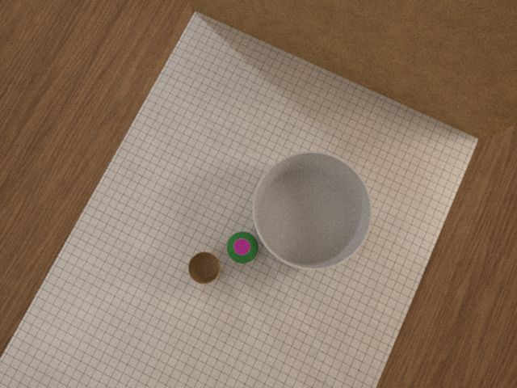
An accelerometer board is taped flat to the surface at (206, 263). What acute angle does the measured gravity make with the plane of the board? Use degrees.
90
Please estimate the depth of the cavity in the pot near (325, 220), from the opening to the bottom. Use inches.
4
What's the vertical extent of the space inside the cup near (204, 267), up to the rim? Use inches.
2
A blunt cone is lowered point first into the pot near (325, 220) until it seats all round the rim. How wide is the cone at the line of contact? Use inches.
9
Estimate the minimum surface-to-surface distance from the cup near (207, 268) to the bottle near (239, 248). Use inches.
1
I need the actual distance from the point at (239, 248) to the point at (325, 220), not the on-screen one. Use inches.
9
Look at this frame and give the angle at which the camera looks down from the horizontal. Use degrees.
81
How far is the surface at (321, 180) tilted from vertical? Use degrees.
90
